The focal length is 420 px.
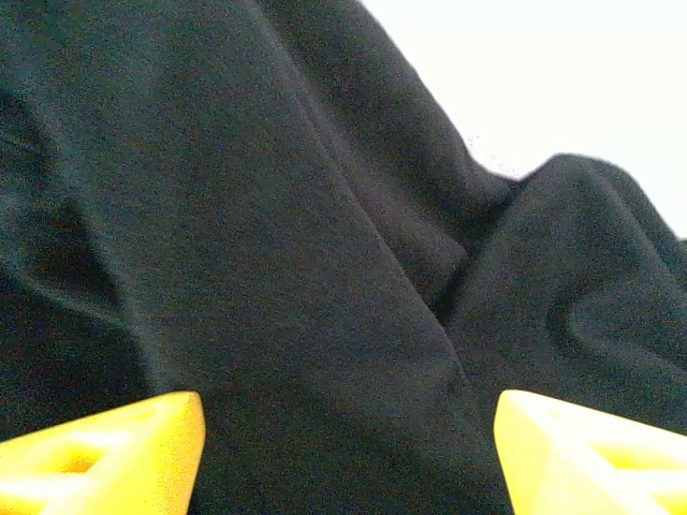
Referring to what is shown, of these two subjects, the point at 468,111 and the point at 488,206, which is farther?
the point at 468,111

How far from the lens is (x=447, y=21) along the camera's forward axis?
37.7cm

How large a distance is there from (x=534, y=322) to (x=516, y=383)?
0.101ft

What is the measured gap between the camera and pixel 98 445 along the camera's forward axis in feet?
0.231

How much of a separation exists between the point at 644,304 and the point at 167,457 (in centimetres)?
19.8

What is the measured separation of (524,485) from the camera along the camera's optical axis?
8.0 cm

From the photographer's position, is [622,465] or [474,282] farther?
[474,282]

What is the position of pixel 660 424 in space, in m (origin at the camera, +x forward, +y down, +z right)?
(0.171, 0.070, 0.129)

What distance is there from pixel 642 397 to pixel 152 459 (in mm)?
191

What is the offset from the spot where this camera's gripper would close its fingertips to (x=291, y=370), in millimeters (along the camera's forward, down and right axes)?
(6, -7, -14)

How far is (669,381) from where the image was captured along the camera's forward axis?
174 mm

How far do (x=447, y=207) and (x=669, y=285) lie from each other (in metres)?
0.105

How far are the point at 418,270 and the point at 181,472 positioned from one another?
0.418 feet

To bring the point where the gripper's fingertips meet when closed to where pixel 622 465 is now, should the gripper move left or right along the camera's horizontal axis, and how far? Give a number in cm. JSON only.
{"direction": "right", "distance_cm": 4.7}

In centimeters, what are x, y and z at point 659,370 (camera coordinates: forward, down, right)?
(17.6, 4.9, 13.2)

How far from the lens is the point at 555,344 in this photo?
197 mm

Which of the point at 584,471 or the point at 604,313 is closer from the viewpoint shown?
the point at 584,471

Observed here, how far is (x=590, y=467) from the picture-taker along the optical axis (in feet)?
0.198

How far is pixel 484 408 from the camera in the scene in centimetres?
18.3

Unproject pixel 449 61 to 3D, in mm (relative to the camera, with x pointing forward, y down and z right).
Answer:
(352, -162, 85)

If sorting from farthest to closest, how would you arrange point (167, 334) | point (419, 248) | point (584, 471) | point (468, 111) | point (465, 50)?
point (465, 50), point (468, 111), point (419, 248), point (167, 334), point (584, 471)

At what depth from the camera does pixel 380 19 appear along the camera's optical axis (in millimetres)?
388

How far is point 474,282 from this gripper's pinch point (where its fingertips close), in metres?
0.127

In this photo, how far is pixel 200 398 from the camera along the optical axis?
9.2 centimetres

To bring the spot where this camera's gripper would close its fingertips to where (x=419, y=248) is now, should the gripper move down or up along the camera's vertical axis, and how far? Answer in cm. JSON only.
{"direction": "up", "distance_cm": 3.8}

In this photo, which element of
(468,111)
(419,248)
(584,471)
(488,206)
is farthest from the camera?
(468,111)
